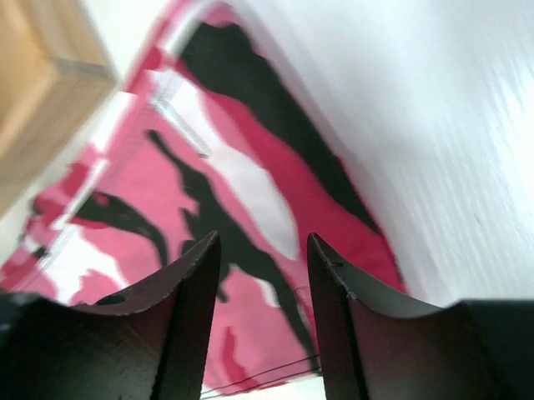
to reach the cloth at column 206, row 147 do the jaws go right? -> Nope.
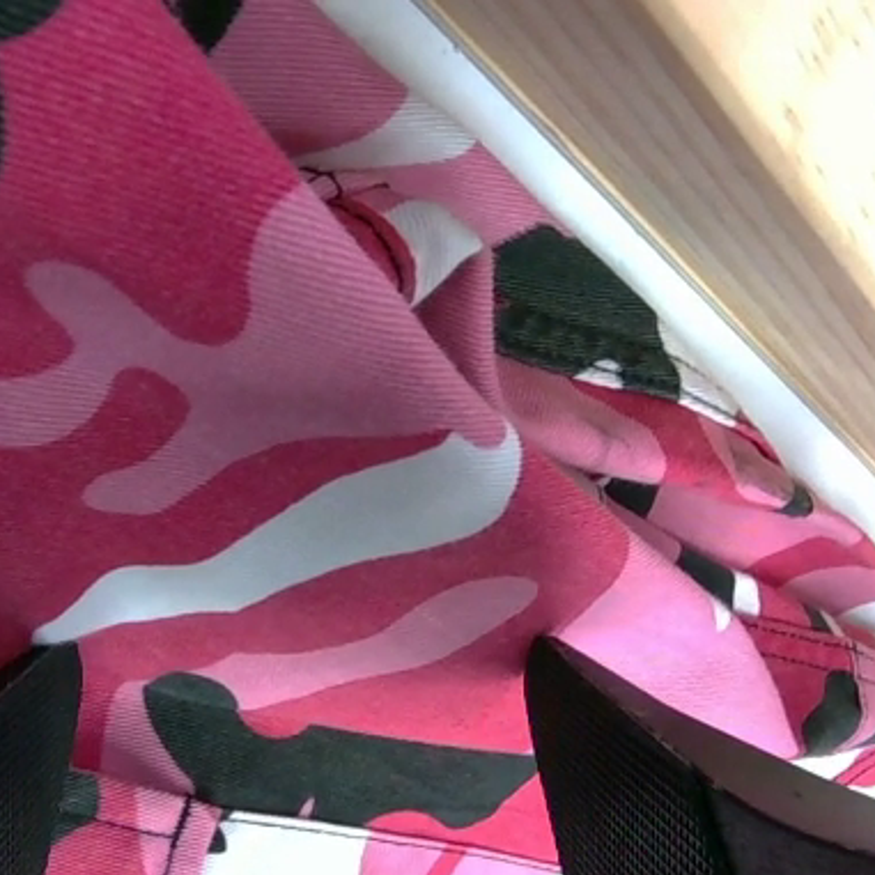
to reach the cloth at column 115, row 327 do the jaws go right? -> Nope.
